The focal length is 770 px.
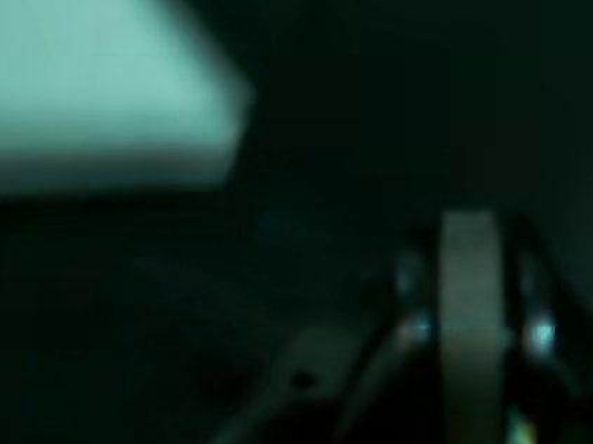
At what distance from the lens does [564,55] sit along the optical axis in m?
0.201

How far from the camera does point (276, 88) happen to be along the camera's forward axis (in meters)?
0.293

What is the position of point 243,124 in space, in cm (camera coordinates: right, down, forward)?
(-1.8, -3.6, 31.0)

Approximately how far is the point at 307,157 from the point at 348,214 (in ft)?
0.089

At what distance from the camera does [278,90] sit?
29.2cm

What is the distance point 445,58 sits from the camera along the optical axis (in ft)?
0.761

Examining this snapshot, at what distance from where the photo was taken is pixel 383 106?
0.835ft

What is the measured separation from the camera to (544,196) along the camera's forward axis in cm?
21.1

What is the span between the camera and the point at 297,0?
278 millimetres

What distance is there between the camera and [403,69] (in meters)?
0.245

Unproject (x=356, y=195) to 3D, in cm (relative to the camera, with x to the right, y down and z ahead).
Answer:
(2.2, -0.9, 27.1)

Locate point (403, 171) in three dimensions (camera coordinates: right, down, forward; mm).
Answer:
(36, -17, 252)

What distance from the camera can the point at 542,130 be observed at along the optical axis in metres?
0.209
